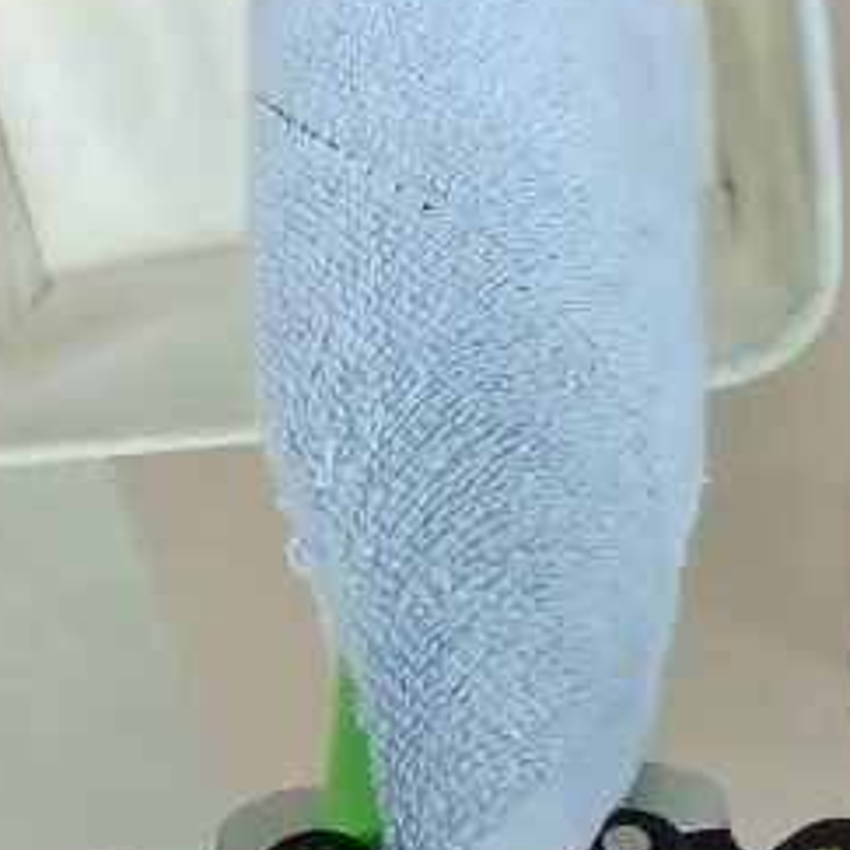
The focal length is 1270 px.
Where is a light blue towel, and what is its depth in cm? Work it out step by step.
Location: (473, 54)
Opposite edges: (261, 329), (699, 323)
Size in pixels = sqrt((699 - 261)^2 + (329 - 323)^2) = 438 px
True size ≈ 4.8 cm
Distance from the camera = focal length * true size / size in pixels = 1270 * 4.8 / 438 = 13.9 cm
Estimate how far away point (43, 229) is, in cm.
46.0
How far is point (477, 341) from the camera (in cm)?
12.4
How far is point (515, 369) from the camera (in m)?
0.12
